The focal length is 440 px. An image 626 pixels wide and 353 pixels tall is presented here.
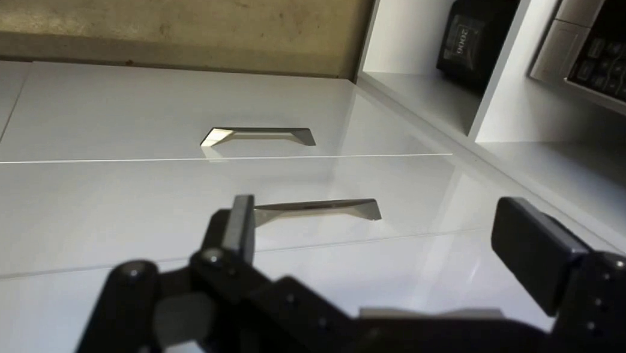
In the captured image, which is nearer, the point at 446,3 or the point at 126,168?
the point at 126,168

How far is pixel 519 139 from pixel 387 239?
0.38m

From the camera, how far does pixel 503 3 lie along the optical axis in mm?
912

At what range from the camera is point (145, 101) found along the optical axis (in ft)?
2.36

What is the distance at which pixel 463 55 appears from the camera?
976 mm

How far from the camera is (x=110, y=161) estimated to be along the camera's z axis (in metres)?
0.53

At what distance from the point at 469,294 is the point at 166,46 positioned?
32.87 inches

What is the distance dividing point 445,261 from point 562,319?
15.04 inches

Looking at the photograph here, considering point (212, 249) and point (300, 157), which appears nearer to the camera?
point (212, 249)

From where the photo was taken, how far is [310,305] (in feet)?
0.30

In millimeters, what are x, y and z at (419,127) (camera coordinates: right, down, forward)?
(196, -92, 826)

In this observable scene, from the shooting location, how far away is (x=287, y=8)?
3.392ft

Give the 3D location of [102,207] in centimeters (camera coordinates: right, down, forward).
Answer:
(-21.7, 3.2, 44.5)

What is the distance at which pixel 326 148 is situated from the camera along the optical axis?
671 mm

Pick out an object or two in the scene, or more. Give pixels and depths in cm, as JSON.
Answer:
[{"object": "metal handle", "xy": [325, 207], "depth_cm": 50.6}]

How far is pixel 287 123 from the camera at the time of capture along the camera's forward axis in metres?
0.73

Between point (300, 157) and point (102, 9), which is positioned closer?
point (300, 157)

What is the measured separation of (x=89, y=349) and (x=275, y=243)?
0.35m
